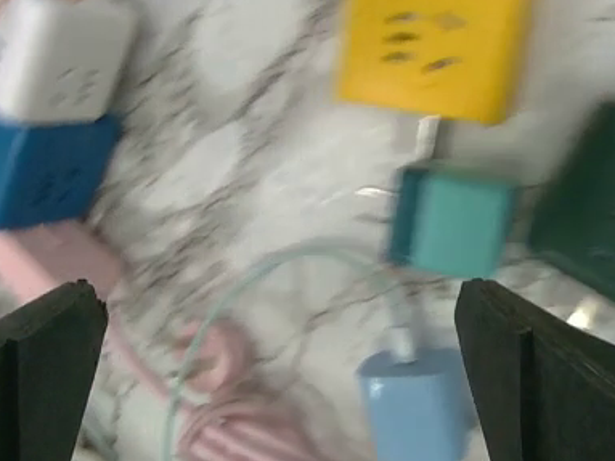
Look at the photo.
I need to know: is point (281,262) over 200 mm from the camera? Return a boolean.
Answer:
True
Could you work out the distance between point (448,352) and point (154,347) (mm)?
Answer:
170 mm
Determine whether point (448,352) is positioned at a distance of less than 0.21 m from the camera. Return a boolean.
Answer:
False
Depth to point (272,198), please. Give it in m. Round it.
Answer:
0.31 m
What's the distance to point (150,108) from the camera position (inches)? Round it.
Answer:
13 in
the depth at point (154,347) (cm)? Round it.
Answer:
36 cm
